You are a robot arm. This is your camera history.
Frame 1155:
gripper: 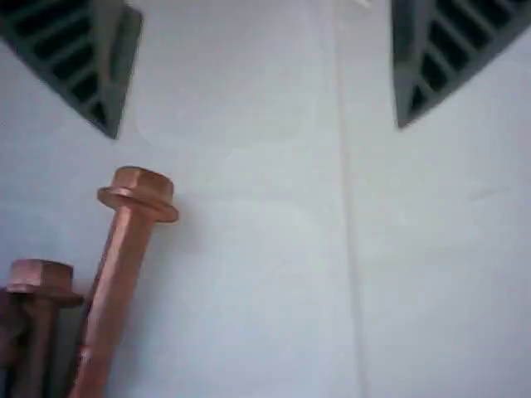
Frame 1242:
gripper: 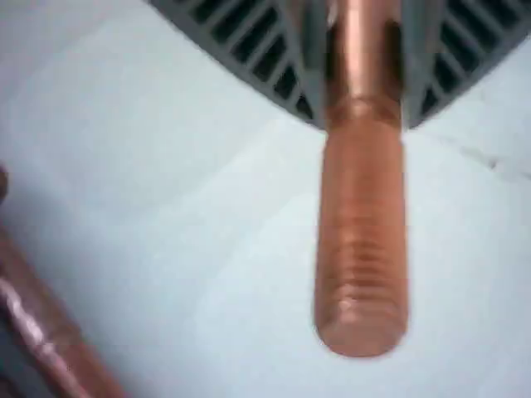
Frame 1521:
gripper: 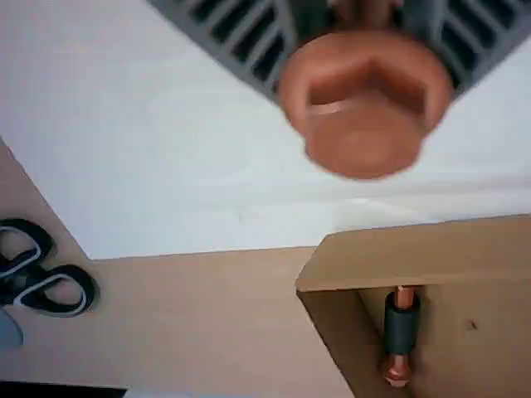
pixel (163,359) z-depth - 26 cm.
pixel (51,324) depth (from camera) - 26 cm.
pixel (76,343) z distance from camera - 26 cm.
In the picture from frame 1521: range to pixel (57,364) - 26 cm.
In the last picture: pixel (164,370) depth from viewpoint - 26 cm.
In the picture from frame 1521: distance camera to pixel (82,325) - 25 cm.
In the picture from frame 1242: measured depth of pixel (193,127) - 18 cm.
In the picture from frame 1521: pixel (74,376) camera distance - 27 cm.
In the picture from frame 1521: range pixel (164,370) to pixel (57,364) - 8 cm.
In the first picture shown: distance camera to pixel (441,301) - 24 cm.
